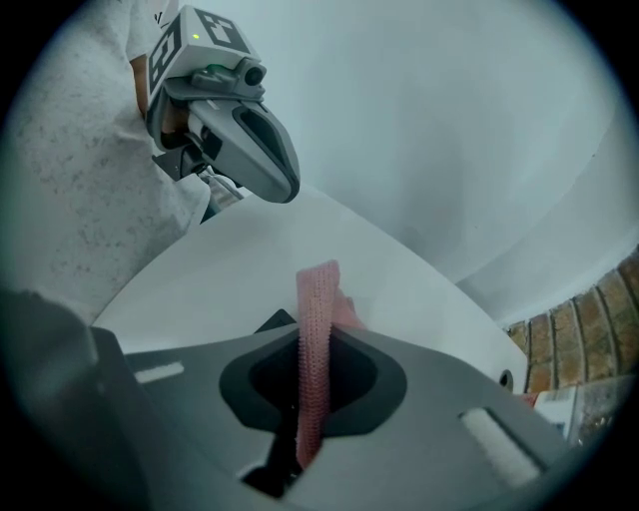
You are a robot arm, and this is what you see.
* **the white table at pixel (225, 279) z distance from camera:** 15 cm.
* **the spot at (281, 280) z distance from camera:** 15 cm.
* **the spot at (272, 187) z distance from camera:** 10 cm.
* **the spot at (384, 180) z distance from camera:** 38 cm.
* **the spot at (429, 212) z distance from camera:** 35 cm.
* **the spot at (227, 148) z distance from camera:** 8 cm.
